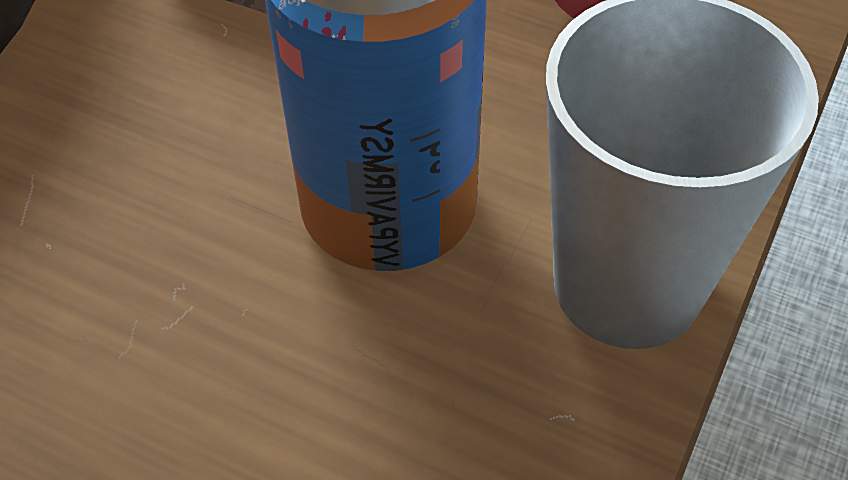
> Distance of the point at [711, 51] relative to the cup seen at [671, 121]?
3.1 cm
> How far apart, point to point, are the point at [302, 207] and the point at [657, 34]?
13.0 cm
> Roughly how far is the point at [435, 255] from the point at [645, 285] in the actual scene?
8.0 cm
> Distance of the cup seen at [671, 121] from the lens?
34.6 cm
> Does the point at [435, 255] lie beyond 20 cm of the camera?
yes
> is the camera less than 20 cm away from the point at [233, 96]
no
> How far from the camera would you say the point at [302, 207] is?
37.2 cm
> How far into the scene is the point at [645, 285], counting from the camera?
32.1 cm
